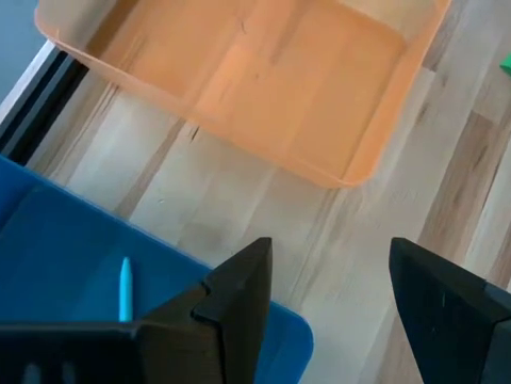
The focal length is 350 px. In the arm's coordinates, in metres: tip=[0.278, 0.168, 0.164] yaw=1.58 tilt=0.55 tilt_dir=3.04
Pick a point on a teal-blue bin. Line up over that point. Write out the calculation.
Teal-blue bin: at (27, 266)
Spot straight below the gripper: (304, 260)
Offset right in the image ≈ -0.216 m
Offset up in the image ≈ -0.005 m
Image right, in the arm's axes = (cos(yaw), sin(yaw)) = (cos(1.58), sin(1.58)) = (-0.009, 1.000)
Image up, in the arm's axes = (-sin(yaw), cos(yaw)) = (-1.000, -0.009)
Move = offset right × image right + offset up × image up = -0.216 × (-0.009, 1.000) + (-0.005) × (-1.000, -0.009) = (0.007, -0.216) m
Target = tip + move = (0.278, 0.168) + (0.007, -0.216) = (0.285, -0.048) m
Length of the move = √(0.007² + (-0.216)²) = 0.216 m
Lined up already (within 0.02 m)? 0.216 ≥ 0.02, so no
